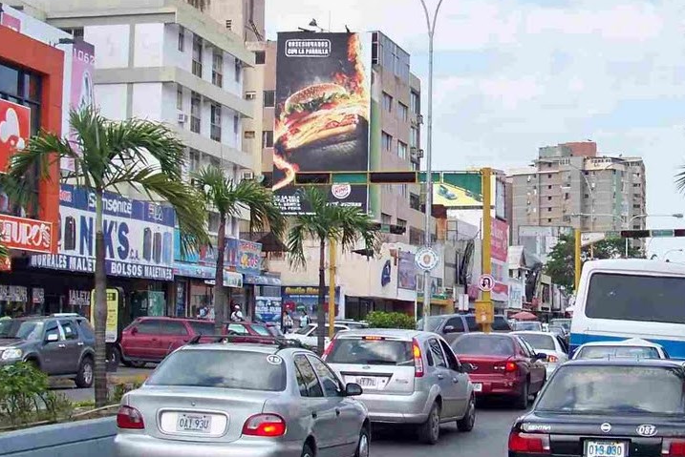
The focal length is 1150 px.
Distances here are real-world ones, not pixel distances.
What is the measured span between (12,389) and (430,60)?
26118 millimetres

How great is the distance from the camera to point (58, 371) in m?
25.4

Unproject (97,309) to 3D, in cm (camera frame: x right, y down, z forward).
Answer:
(-340, 113, 1611)

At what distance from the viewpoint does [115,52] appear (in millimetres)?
51133

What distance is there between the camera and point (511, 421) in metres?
21.0

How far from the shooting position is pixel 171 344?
1332 inches

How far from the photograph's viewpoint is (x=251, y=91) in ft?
235

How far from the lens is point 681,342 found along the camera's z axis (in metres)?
20.9

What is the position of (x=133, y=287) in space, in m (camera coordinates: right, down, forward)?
(-7.83, 2.22, 43.33)

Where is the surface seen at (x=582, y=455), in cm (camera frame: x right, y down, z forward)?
(193, 183, 926)

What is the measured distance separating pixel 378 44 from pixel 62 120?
118 ft

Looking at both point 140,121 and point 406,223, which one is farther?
point 406,223

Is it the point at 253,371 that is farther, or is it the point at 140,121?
the point at 140,121

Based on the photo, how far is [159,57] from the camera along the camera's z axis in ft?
164

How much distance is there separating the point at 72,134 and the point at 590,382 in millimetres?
11570

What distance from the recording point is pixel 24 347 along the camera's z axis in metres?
24.4

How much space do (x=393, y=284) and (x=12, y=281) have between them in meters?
34.1

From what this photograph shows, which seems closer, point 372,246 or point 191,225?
point 191,225

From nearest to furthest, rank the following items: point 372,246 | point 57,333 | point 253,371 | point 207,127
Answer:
1. point 253,371
2. point 57,333
3. point 372,246
4. point 207,127

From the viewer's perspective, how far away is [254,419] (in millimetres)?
10308

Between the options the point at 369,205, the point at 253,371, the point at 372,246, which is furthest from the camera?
the point at 369,205

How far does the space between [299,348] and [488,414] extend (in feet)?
36.8

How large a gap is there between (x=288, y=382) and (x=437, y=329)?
26.3 metres
